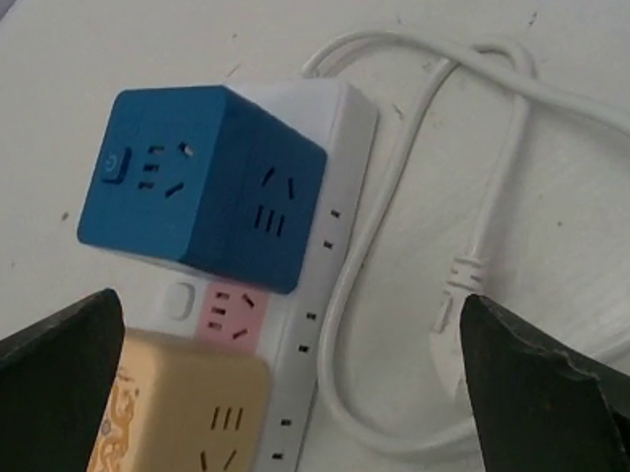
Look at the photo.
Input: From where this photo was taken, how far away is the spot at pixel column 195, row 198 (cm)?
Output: 19.6 cm
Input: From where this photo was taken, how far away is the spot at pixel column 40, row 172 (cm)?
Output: 41.9 cm
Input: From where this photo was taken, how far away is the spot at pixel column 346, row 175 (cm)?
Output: 25.8 cm
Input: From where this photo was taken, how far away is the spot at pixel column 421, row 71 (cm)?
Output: 27.0 cm
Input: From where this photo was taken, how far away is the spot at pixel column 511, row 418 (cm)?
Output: 11.3 cm
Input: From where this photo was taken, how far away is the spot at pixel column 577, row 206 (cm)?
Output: 21.8 cm
